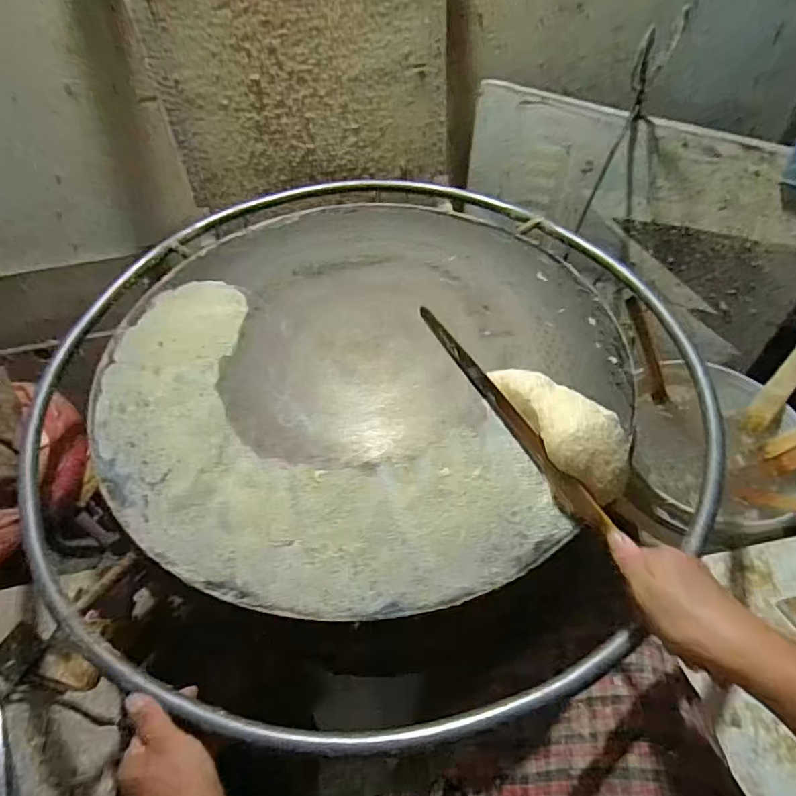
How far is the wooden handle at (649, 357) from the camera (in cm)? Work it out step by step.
Edge pixels: (631, 295), (662, 404)
True span ≈ 18.1 cm
Span in the image = sqrt((662 - 631)^2 + (404 - 295)^2) = 113 px
Focal length ≈ 520 px
Distance from the camera = focal length * true span / span in the image = 520 * 18.1 / 113 = 83.3 cm
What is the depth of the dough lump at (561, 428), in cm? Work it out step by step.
Edge pixels: (511, 368), (611, 503)
True span ≈ 16.4 cm
Span in the image = sqrt((611 - 511)^2 + (503 - 368)^2) = 168 px
Distance from the camera = focal length * true span / span in the image = 520 * 16.4 / 168 = 50.8 cm
